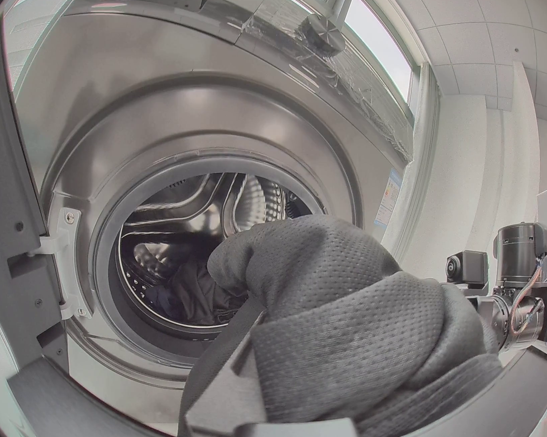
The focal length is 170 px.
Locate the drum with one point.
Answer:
[253,205]

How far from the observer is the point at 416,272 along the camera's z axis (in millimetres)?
1768

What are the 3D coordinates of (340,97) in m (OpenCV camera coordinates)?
(0.081, -0.149, 0.178)

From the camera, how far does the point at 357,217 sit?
268 mm

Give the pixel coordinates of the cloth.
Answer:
(348, 325)

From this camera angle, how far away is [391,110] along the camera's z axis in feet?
0.761

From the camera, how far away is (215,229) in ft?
1.483

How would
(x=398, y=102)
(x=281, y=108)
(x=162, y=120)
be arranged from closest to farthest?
(x=162, y=120), (x=281, y=108), (x=398, y=102)

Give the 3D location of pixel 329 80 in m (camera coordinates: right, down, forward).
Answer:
(0.064, -0.161, 0.163)

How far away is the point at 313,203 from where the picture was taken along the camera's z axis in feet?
0.706

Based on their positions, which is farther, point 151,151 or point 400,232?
point 400,232

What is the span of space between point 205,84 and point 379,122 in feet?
0.791

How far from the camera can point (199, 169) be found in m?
0.146

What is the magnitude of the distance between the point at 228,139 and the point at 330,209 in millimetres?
164

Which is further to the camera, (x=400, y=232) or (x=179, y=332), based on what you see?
(x=400, y=232)

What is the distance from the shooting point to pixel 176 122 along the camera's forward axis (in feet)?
0.424

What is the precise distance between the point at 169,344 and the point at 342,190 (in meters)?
0.349

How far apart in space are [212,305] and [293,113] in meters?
0.333

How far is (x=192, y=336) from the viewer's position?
252mm
